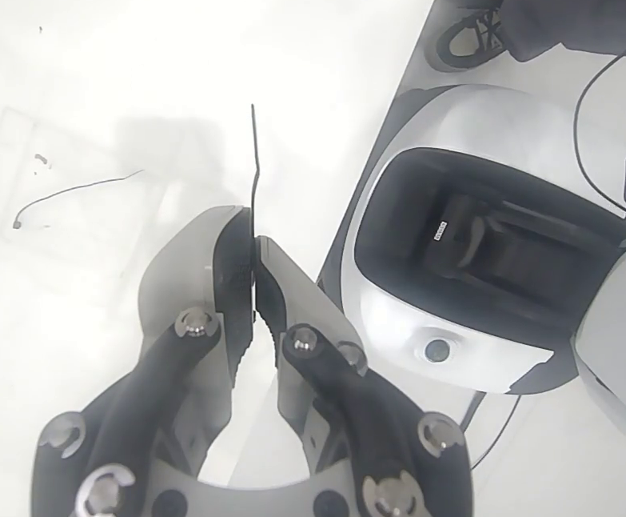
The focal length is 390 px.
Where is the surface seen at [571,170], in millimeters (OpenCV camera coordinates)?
(485, -165, 769)

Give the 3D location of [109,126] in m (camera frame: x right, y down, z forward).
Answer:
(-0.130, -0.085, 0.225)

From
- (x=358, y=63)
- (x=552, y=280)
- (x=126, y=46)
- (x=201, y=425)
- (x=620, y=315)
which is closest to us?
(x=201, y=425)

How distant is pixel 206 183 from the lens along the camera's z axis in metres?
0.256

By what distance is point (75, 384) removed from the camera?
268 mm

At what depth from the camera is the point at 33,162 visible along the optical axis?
21.6cm

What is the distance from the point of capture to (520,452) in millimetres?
1607

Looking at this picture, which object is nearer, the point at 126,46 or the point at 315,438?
the point at 315,438

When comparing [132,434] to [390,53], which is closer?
[132,434]

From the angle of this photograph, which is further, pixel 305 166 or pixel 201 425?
pixel 305 166

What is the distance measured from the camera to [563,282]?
31.87 inches

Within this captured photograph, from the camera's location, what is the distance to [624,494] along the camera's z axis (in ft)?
6.056

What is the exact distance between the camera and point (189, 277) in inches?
3.81

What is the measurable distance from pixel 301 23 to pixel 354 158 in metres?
0.098

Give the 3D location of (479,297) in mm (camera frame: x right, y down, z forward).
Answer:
(332, 77, 819)

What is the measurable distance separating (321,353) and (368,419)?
0.74 inches

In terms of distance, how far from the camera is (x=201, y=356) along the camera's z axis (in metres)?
0.082

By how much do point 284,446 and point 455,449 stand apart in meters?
1.360

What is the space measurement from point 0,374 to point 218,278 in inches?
10.28

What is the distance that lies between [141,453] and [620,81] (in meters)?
1.661

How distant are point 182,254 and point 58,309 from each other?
20.8cm

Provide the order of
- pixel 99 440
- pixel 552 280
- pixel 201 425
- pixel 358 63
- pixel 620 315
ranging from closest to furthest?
pixel 99 440 → pixel 201 425 → pixel 358 63 → pixel 620 315 → pixel 552 280

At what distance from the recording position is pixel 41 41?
0.199 metres
